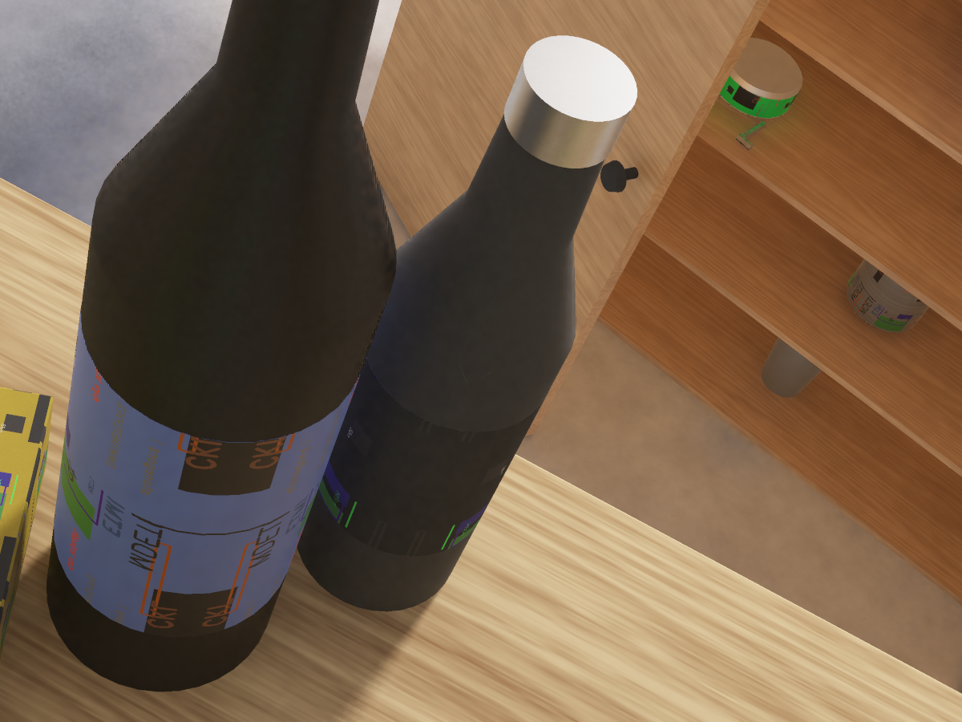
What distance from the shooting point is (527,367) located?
17.63 inches

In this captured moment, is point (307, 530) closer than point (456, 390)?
No

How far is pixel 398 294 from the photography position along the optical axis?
44.9 cm

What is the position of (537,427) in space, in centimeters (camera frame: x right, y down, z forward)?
(5.8, 6.9, 162.8)

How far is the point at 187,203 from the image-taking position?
0.355m

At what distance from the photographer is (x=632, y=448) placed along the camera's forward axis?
5.461ft

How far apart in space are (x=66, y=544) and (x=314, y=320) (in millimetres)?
148

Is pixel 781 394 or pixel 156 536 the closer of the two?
pixel 156 536

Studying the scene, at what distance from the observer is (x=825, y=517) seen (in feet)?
5.514

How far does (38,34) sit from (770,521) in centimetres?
97.7

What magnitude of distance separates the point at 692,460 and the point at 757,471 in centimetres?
7.6

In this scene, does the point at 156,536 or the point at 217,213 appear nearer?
the point at 217,213

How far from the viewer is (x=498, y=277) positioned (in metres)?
0.428

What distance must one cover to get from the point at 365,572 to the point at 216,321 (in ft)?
0.616

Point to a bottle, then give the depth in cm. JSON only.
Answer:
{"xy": [467, 339], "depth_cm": 43.9}

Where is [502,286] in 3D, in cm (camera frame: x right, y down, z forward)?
(0.6, -2.0, 42.9)

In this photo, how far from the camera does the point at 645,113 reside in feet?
4.343

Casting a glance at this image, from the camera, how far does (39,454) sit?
1.647 ft
